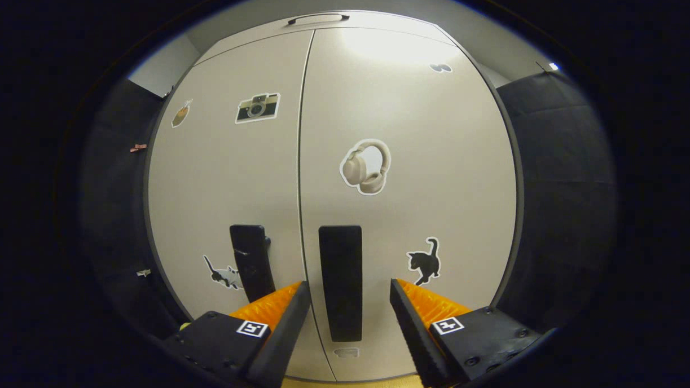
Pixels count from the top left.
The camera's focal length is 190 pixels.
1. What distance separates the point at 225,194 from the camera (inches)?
Around 5.9 inches.
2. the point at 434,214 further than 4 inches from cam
yes
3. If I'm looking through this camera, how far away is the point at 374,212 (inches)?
5.9 inches or so.
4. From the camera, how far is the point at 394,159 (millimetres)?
I'd say 149 millimetres.
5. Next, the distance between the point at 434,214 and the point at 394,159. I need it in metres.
0.067 metres
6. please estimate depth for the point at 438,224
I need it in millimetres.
Roughly 148 millimetres from the viewpoint.
